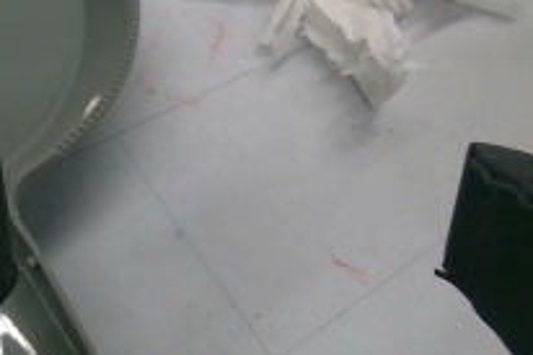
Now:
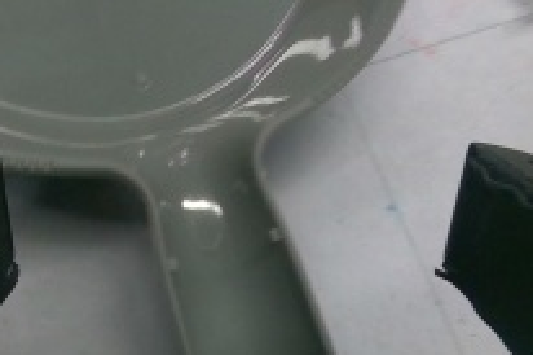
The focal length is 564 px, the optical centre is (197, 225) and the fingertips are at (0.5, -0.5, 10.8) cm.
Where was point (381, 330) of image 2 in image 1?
[187, 339]
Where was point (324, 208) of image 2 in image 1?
[120, 245]
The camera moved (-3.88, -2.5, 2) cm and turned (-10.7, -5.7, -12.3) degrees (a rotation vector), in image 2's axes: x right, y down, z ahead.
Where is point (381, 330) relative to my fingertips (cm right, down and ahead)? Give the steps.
Same point in image 1: (187, 339)
Lens distortion: small
With the camera's turn undone = (187, 339) rotated by (10.7, 5.7, 12.3) degrees = (230, 234)
Parallax in x = 230 - 381 = -151 px
Pixels from centre = 230 - 197 = 33 px
Depth = (focal length · move right - pixels from centre · move ahead) / parallax = (564 · (-3.88) - 33 · 2) / (-151) = (-2188.32 - 66) / (-151) = -2254.32 / (-151) = 14.9 cm
Right of the camera = (x - centre x) · depth / focal length = (381 - 197) · 14.9 / 564 = 4.9 cm
Down from the camera = (y - centre y) · depth / focal length = (330 - 225) · 14.9 / 564 = 2.8 cm
Offset = (right, down, depth) - fingertips = (4.9, 2.8, 14.9) - (0.5, -0.5, 10.8) = (4.4, 3.3, 4.1) cm
Is that point where the fingertips would close? no
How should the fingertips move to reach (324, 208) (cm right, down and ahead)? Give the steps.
Same point in image 1: (120, 245)
Lens distortion: small
With the camera's turn undone = (120, 245) rotated by (10.7, 5.7, 12.3) degrees = (185, 129)
Parallax in x = 185 - 324 = -139 px
Pixels from centre = 185 - 197 = -12 px
Depth = (focal length · move right - pixels from centre · move ahead) / parallax = (564 · (-3.88) - (-12) · 2) / (-139) = (-2188.32 - (-24)) / (-139) = -2164.32 / (-139) = 15.6 cm
Right of the camera = (x - centre x) · depth / focal length = (324 - 197) · 15.6 / 564 = 3.5 cm
Down from the camera = (y - centre y) · depth / focal length = (208 - 225) · 15.6 / 564 = -0.5 cm
Offset = (right, down, depth) - fingertips = (3.5, -0.5, 15.6) - (0.5, -0.5, 10.8) = (3.0, 0.0, 4.8) cm
Is that point where the fingertips would close? no
